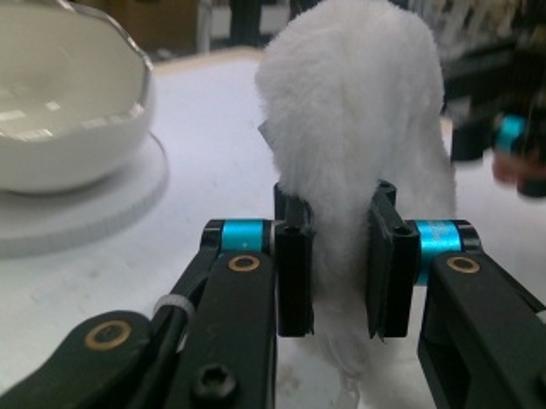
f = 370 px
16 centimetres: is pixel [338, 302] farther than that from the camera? no
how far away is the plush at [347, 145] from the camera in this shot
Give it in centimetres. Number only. 9.8
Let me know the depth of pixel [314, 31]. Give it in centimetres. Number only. 10.7
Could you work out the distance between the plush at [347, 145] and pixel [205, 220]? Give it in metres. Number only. 0.186
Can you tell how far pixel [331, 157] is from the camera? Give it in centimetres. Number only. 9.8
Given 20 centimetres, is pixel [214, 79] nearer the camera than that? no
